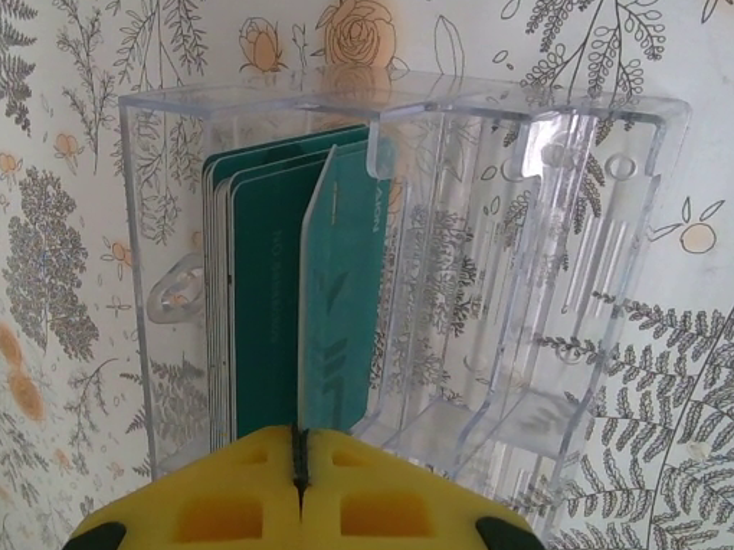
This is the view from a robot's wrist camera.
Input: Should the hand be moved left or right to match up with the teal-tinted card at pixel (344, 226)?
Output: That's right.
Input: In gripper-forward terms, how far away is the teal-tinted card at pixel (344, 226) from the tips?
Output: Approx. 2 inches.
